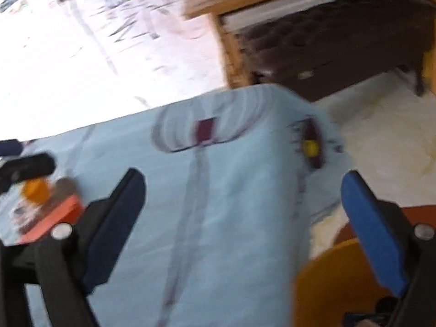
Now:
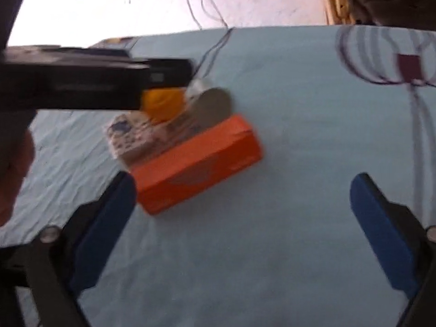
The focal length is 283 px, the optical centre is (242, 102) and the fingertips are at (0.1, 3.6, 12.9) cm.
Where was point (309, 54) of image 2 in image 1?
[136, 137]
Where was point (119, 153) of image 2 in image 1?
[16, 228]
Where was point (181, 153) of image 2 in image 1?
[45, 225]
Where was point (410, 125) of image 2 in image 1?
[186, 183]
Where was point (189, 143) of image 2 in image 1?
[49, 217]
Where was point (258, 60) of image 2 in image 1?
[104, 148]
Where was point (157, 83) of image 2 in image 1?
[15, 180]
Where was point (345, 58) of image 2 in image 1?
[157, 135]
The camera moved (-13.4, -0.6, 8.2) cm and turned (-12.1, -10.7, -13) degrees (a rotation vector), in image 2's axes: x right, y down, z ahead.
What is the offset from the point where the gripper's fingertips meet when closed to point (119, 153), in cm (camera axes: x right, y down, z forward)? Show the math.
In image 1: (16, 228)
Lens distortion: too large to triangulate
Depth by eye ≈ 20.4 cm
Right of the camera ≈ -9.7 cm
Down from the camera ≈ 4.0 cm
Offset = (right, down, depth) − fingertips = (-9.7, 4.0, 20.4) − (0.1, 3.6, 12.9) = (-9.8, 0.4, 7.5) cm
Between the fingers? no
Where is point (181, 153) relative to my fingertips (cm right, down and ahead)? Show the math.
In image 1: (45, 225)
Lens distortion: too large to triangulate
Depth by eye ≈ 18.6 cm
Right of the camera ≈ -4.1 cm
Down from the camera ≈ 3.5 cm
Offset = (right, down, depth) − fingertips = (-4.1, 3.5, 18.6) − (0.1, 3.6, 12.9) = (-4.2, -0.1, 5.7) cm
Between the fingers? no
